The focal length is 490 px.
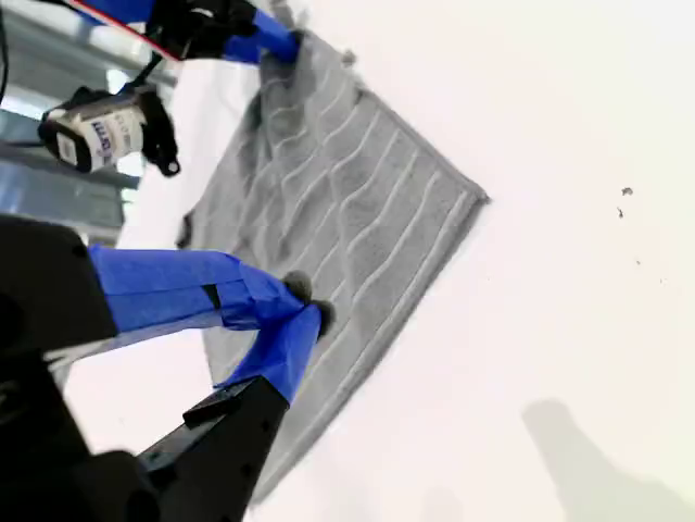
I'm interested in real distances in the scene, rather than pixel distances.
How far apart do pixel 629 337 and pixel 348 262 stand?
15.3 cm

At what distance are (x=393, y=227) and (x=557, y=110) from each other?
0.097m

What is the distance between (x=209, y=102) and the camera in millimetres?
488

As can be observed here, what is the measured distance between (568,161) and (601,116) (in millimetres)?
20

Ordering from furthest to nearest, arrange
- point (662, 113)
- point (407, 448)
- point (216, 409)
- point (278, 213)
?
point (278, 213) → point (407, 448) → point (662, 113) → point (216, 409)

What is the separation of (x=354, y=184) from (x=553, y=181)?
0.122m

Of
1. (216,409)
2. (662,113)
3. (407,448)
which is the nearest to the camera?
(216,409)

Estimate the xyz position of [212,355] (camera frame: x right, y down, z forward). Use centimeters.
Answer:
(-11.4, 7.8, 40.4)

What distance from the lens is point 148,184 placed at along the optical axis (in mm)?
588

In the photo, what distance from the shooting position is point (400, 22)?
28.6 centimetres

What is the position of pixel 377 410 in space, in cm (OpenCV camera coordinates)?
(1.4, 8.0, 26.3)

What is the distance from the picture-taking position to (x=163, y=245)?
520 millimetres

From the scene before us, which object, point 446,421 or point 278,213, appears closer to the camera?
point 446,421

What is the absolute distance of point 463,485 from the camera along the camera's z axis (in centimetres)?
21.9

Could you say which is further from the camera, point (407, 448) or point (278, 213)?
point (278, 213)

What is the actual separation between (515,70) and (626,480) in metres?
0.171

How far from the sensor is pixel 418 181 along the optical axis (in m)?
0.254

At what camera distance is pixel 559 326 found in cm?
19.3

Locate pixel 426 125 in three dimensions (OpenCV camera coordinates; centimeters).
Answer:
(3.9, -7.1, 25.8)

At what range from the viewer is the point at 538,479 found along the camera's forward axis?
19.5 cm

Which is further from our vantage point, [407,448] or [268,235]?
[268,235]

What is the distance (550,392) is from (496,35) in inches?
6.39

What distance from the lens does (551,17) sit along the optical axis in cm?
21.2
